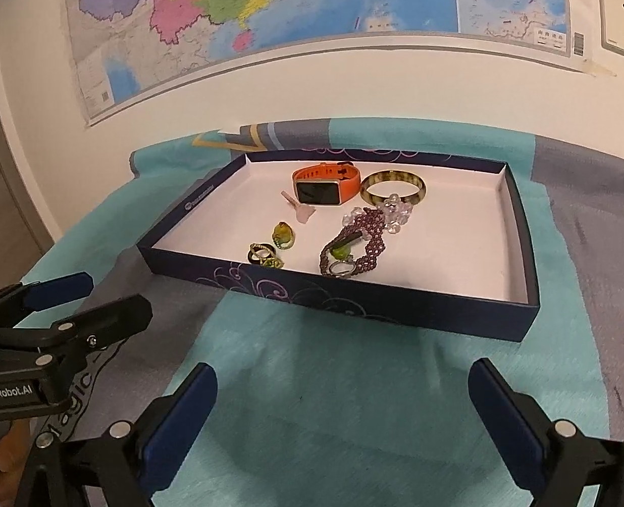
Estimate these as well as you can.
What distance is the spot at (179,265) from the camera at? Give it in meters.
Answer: 0.228 m
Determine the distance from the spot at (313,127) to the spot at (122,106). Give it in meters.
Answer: 0.441 m
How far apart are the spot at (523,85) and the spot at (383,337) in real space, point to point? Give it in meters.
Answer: 0.326 m
